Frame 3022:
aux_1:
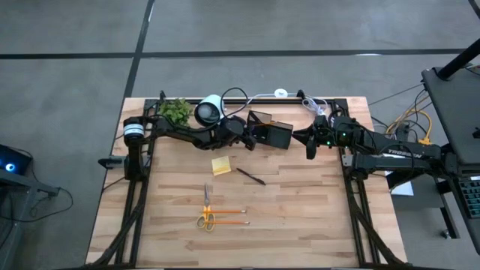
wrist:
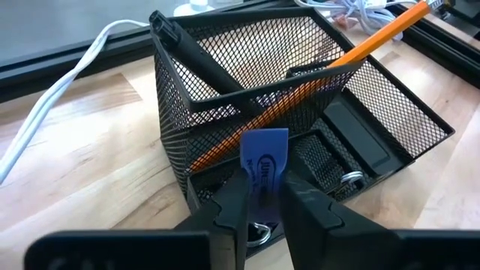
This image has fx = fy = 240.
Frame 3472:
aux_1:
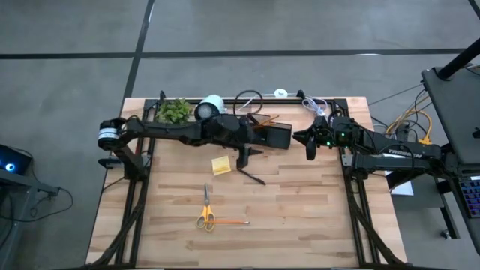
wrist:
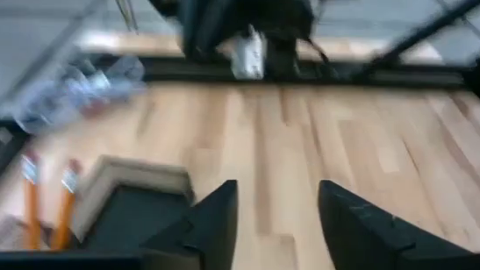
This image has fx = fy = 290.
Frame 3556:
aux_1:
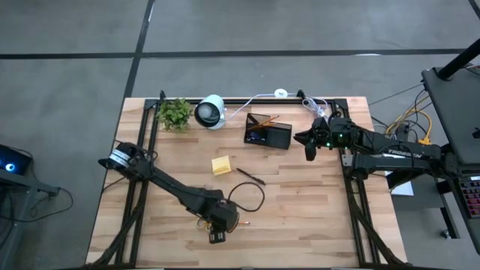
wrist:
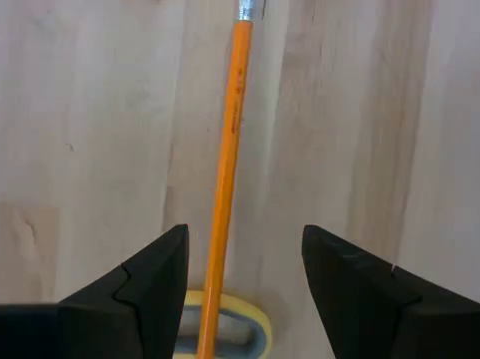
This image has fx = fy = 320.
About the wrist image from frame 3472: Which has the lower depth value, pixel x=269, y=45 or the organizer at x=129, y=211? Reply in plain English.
That would be the organizer at x=129, y=211.

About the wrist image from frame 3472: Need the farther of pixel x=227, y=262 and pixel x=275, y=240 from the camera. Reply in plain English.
The farther one is pixel x=275, y=240.

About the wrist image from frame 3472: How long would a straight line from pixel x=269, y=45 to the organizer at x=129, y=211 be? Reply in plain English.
Approximately 33 cm.

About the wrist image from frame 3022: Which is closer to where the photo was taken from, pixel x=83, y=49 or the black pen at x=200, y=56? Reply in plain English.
The closer one is the black pen at x=200, y=56.

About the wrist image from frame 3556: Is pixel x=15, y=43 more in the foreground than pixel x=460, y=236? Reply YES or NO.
YES.

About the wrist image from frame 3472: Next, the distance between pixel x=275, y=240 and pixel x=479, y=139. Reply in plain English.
My estimate is 36 cm.

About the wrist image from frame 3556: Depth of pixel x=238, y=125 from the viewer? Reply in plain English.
The depth is 14 cm.

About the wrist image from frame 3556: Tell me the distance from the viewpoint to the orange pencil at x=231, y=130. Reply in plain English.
Close to 14 cm.

